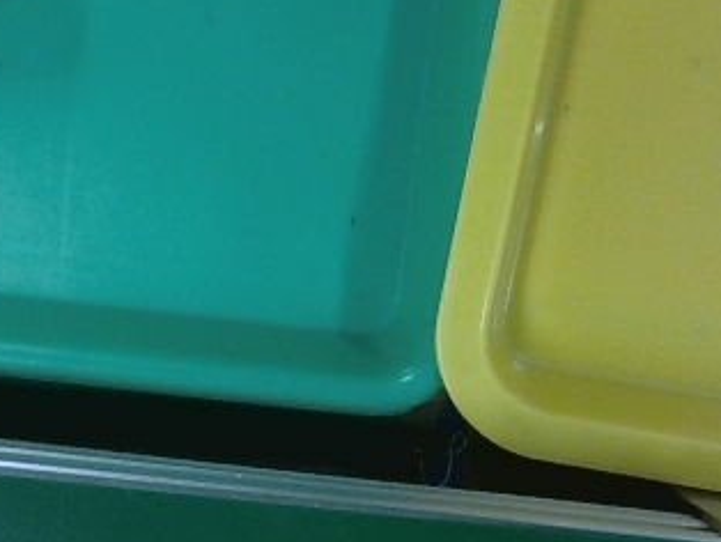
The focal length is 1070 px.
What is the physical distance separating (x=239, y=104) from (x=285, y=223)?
0.038 meters

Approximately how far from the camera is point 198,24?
0.319 meters

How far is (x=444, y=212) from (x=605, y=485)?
95mm

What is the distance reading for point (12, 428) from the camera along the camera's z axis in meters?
0.324

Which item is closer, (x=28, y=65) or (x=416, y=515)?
(x=416, y=515)

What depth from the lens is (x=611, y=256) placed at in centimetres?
33.1

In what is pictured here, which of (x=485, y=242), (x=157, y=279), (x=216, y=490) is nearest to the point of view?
(x=216, y=490)

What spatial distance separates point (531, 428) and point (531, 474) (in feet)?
0.096

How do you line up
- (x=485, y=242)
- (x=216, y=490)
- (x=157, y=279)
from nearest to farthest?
(x=216, y=490) → (x=485, y=242) → (x=157, y=279)

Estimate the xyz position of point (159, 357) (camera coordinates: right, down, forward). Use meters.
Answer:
(-0.058, 0.025, 0.303)

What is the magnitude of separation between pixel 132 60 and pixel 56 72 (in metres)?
0.023

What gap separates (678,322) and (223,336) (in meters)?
0.139

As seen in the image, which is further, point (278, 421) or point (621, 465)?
point (278, 421)

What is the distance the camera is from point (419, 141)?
12.72 inches

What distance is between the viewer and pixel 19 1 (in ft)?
1.037

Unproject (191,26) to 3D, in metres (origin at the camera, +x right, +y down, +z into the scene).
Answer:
(-0.050, -0.072, 0.319)

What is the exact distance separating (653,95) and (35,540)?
21.7cm

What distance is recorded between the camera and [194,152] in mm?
322

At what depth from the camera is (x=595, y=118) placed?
1.075ft

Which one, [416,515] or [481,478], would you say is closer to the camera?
[416,515]

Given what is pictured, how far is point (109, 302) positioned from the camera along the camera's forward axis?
0.323 meters

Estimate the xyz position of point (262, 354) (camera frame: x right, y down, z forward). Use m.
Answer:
(-0.029, 0.025, 0.312)

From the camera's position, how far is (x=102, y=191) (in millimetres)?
321
